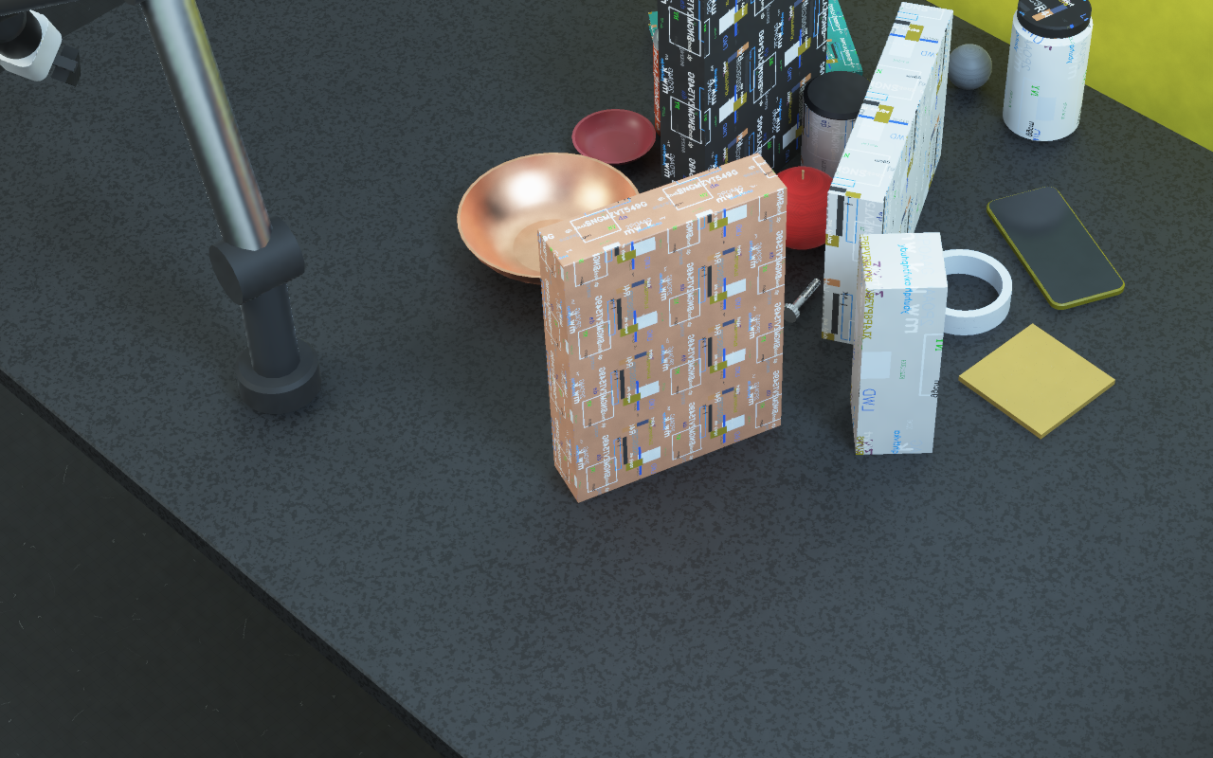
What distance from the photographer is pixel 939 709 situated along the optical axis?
6.490ft

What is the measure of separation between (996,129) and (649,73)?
0.372 metres

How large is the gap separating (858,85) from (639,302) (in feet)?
1.566

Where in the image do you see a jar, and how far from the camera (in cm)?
[1047, 67], 239.0 cm

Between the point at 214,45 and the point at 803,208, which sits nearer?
the point at 803,208

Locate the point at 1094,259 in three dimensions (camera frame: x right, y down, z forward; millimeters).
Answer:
(472, -116, 2331)

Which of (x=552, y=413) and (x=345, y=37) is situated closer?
(x=552, y=413)

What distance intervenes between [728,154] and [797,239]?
0.107 m

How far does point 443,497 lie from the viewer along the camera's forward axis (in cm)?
215.7

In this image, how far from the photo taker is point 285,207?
2.436 meters

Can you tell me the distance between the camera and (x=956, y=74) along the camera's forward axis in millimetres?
2501

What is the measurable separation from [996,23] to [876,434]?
2.602ft

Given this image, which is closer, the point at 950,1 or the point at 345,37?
the point at 345,37

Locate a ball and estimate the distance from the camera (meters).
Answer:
(969, 66), 2.493 meters

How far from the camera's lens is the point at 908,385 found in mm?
2110

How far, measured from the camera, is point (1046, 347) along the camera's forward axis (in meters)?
2.254

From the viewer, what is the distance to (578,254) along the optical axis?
6.388 feet

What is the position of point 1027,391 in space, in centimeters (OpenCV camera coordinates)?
(38.7, 1.2, 221.5)

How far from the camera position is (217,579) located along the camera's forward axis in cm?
296.9
